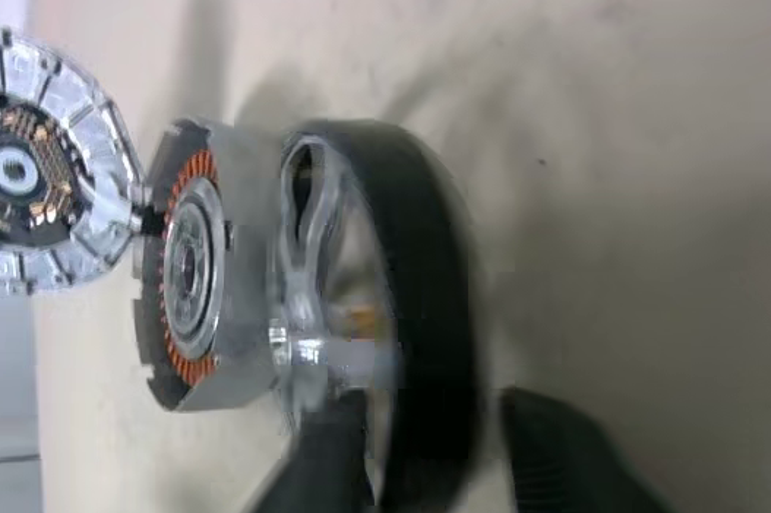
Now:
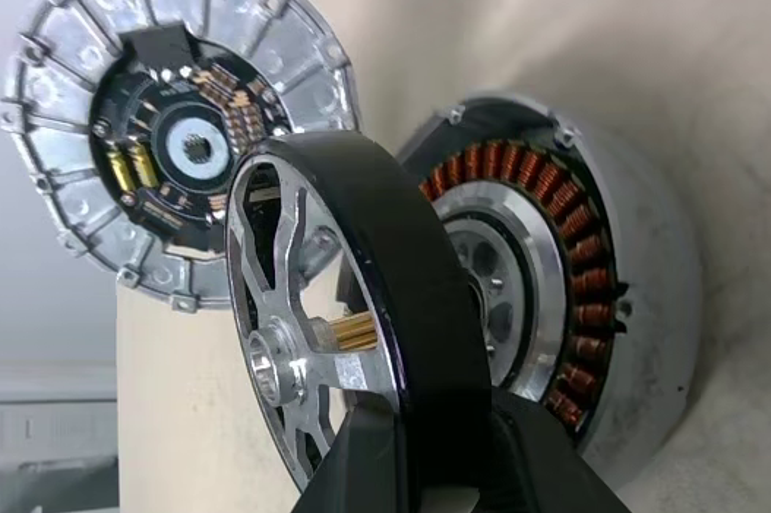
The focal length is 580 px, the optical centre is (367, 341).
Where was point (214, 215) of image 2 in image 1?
[35, 220]
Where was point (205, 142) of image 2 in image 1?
[20, 166]
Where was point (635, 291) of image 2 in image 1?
[245, 224]
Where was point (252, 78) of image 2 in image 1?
[46, 117]
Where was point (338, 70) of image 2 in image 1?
[105, 109]
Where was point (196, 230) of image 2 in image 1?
[23, 232]
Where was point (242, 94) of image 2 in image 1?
[41, 129]
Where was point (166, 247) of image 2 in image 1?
out of view
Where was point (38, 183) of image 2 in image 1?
out of view
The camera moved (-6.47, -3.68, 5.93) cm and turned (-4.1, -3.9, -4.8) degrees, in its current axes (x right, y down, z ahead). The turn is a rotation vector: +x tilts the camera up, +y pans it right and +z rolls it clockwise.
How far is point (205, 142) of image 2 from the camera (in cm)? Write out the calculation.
In image 1: (20, 166)
Lens distortion: small
Corrected for the turn = (20, 166) rotated by (4.1, 3.9, 4.8) degrees = (81, 100)
Disparity in x = 81 − 205 = -124 px
Pixels from centre = 81 − 367 = -286 px
Depth = (focal length × move right − pixels from centre × move ahead) / disparity = (580 × (-6.47) − (-286) × 5.93) / (-124) = (-3752.6 − (-1695.98)) / (-124) = -2056.62 / (-124) = 16.6 cm
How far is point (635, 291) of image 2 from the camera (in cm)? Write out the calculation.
In image 1: (245, 224)
Lens distortion: small
Corrected for the turn = (245, 224) rotated by (4.1, 3.9, 4.8) degrees = (296, 173)
Disparity in x = 296 − 635 = -339 px
Pixels from centre = 296 − 367 = -71 px
Depth = (focal length × move right − pixels from centre × move ahead) / disparity = (580 × (-6.47) − (-71) × 5.93) / (-339) = (-3752.6 − (-421.03)) / (-339) = -3331.57 / (-339) = 9.8 cm
